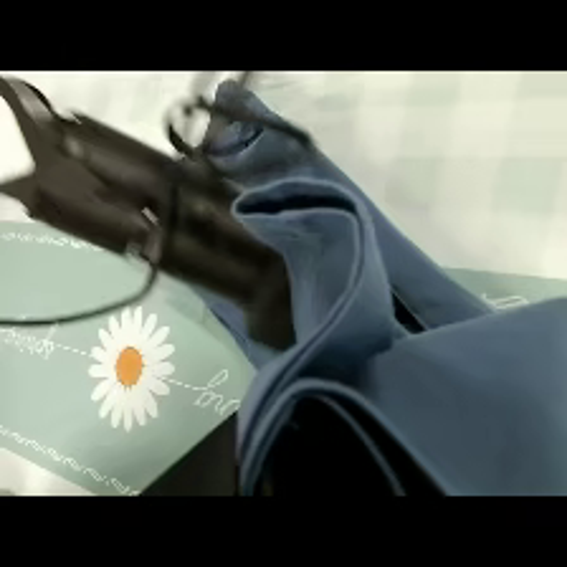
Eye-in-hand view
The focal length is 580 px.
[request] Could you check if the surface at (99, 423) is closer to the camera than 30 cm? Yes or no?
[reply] no
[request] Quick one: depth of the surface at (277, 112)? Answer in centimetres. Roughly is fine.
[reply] 51 cm
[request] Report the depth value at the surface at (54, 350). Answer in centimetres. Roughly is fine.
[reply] 66 cm
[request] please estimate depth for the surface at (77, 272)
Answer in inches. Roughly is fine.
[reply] 26 in
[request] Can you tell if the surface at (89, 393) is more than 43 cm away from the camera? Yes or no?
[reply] yes
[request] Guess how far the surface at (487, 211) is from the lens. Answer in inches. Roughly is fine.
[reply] 16 in
